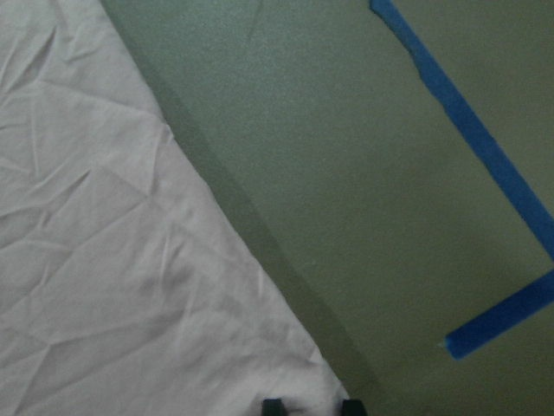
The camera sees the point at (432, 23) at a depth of 182 mm.
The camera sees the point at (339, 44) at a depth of 185 mm.
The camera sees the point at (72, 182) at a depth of 185 mm.
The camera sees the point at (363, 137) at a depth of 176 mm.
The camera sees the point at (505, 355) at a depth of 155 mm.
